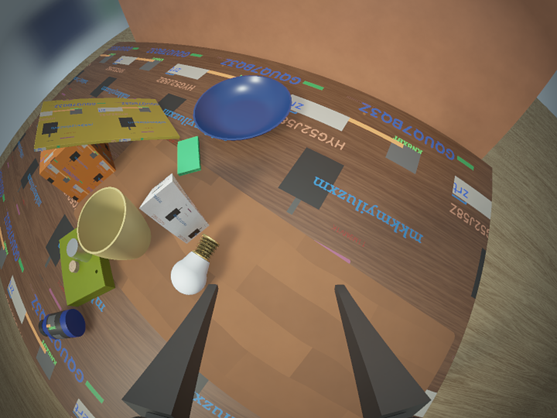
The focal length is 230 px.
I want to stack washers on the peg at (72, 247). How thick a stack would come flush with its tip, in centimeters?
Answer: approx. 3.3 centimetres
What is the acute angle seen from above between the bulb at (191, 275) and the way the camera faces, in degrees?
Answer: approx. 32 deg
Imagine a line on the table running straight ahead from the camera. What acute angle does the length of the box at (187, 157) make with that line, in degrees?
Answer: approx. 10 deg
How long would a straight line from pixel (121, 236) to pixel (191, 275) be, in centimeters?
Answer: approx. 9.2 centimetres
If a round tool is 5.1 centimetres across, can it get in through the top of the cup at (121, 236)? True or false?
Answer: true
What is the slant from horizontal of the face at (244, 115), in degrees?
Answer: approx. 0 deg
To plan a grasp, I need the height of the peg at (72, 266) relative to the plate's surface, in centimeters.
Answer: approx. 0.8 centimetres
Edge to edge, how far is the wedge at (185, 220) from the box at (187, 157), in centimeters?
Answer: approx. 0.7 centimetres
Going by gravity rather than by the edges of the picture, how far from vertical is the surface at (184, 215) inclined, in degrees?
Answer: approx. 0 deg
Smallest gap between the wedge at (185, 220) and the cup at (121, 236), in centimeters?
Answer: approx. 2.3 centimetres
